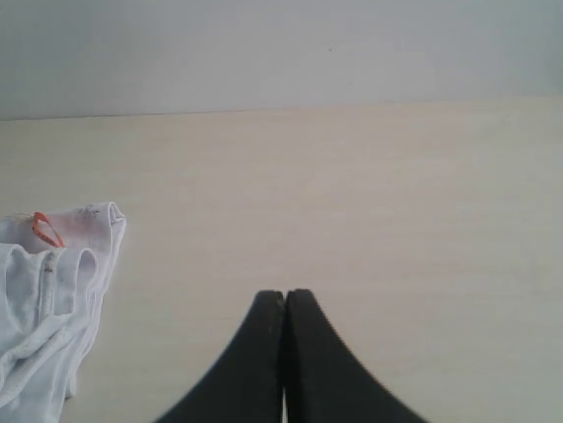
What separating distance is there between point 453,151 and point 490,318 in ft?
0.836

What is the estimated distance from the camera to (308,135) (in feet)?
2.007

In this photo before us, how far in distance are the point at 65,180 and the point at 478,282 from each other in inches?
16.74

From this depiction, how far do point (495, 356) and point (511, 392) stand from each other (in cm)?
2.7

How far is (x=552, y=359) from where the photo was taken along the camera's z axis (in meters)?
0.332

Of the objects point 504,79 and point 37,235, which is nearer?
point 37,235

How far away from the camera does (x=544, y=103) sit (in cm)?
66.3

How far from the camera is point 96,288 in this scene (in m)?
0.384

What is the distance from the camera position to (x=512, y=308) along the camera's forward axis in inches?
14.49

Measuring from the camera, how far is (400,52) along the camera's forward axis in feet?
2.061

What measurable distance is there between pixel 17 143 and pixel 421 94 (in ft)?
1.741

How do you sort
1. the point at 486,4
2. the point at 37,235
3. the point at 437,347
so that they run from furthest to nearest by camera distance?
the point at 486,4 → the point at 37,235 → the point at 437,347

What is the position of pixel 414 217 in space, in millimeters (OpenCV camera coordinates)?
(125, 5, 462)

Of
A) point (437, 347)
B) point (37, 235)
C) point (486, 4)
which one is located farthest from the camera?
point (486, 4)

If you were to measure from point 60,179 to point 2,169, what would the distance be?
3.11 inches

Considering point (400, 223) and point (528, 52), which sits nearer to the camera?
point (400, 223)

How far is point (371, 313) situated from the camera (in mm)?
367

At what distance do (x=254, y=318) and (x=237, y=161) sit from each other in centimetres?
46.8

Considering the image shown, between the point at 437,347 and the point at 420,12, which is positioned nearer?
the point at 437,347

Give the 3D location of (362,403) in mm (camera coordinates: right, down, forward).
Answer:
(12, 28, 72)

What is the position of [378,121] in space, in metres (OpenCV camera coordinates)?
(0.127, -0.118, 0.637)

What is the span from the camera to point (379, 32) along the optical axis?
60.8 cm

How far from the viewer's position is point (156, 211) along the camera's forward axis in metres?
0.482
